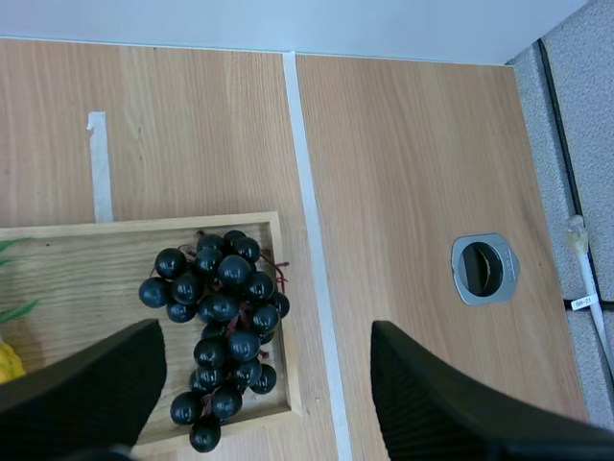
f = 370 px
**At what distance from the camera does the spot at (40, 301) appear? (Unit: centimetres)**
Roughly 25.5 centimetres from the viewpoint.

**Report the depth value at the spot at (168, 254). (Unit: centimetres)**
Estimated at 24.7 centimetres.

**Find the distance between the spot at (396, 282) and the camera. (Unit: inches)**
It's 13.5 inches away.

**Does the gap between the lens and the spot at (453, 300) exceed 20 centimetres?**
yes

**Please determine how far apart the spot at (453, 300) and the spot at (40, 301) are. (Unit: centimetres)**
About 34.2 centimetres, straight-line.

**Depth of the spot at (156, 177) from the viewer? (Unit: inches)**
Estimated at 11.7 inches.

